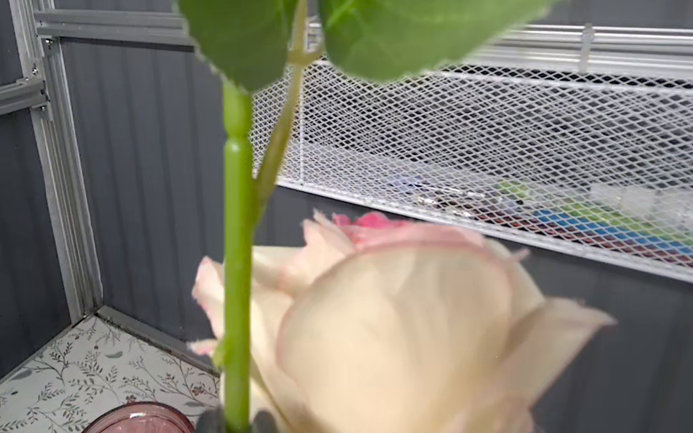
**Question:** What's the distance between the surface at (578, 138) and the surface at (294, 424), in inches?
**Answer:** roughly 14.2 inches

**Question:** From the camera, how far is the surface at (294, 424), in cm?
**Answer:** roughly 10.1 centimeters

